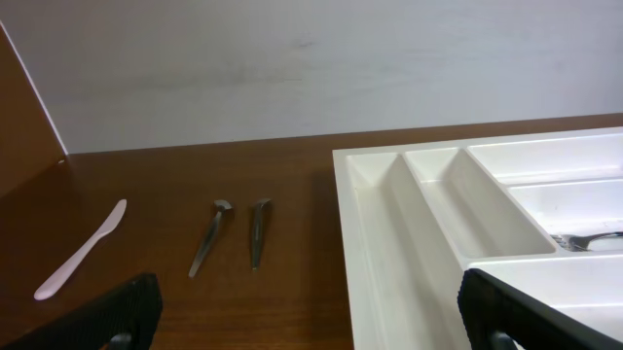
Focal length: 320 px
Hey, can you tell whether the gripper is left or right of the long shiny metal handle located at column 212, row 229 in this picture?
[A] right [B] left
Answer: A
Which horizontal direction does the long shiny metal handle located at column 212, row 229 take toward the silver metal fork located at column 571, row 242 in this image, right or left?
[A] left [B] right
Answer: B
